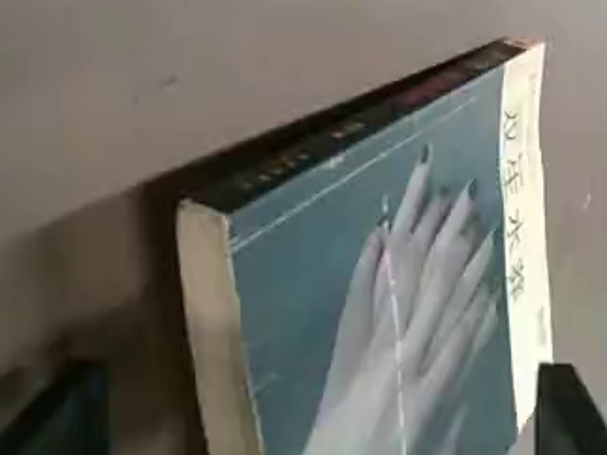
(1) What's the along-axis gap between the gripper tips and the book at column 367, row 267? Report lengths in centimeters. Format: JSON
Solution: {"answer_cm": 3.9}
